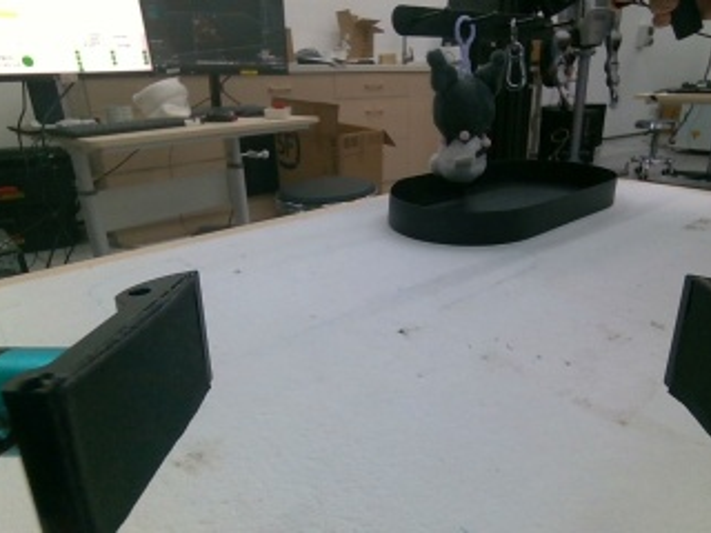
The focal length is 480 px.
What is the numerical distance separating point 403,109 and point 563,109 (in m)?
1.287

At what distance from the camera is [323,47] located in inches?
119.65

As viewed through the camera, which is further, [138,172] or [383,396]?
[138,172]

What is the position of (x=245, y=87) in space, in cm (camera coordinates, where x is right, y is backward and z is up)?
(-54.9, -246.7, 90.1)

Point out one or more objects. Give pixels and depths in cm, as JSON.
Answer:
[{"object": "plush", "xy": [461, 109], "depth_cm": 46.3}]

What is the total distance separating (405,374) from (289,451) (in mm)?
70

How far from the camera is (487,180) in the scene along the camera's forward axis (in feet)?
1.951

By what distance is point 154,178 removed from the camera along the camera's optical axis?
1.918 meters

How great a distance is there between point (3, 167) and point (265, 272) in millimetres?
2295

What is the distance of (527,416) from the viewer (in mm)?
199

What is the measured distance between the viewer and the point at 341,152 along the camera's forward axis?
2243mm

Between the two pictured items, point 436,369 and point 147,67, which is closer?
point 436,369

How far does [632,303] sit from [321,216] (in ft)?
1.005

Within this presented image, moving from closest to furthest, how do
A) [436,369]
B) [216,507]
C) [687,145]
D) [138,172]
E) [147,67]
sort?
1. [216,507]
2. [436,369]
3. [147,67]
4. [138,172]
5. [687,145]

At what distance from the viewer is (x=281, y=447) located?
19.3cm

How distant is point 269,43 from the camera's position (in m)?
1.912

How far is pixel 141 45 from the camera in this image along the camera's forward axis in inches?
63.40

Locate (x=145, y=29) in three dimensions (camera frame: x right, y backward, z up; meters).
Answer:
(-0.686, -1.623, 0.777)
